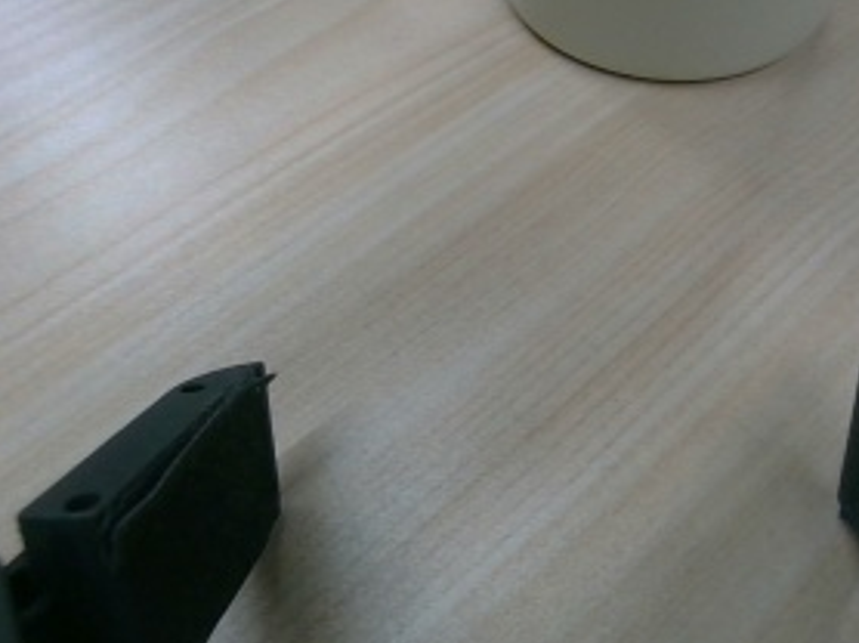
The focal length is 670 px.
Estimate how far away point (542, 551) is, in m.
0.10
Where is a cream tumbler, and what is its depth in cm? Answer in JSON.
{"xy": [668, 20], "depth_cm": 13.5}
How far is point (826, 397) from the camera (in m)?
0.11
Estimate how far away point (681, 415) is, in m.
0.11
